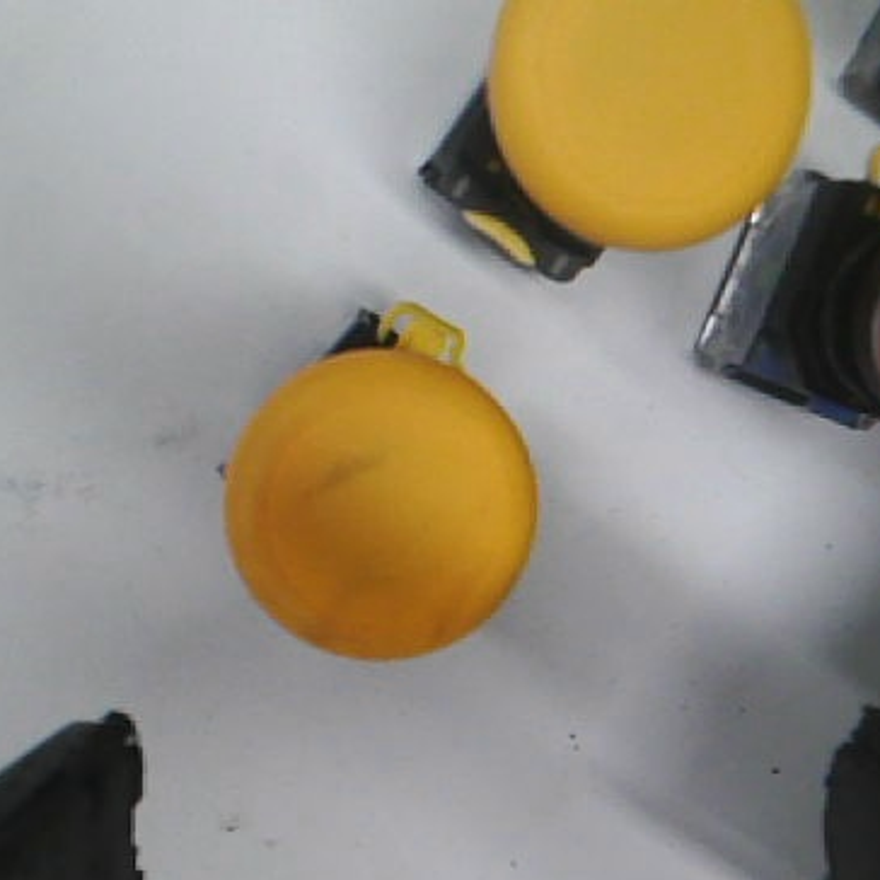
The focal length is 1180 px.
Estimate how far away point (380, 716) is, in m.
0.22
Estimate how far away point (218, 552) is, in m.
0.21
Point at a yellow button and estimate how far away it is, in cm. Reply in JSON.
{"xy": [649, 119], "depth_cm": 13.7}
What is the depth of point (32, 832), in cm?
9.4
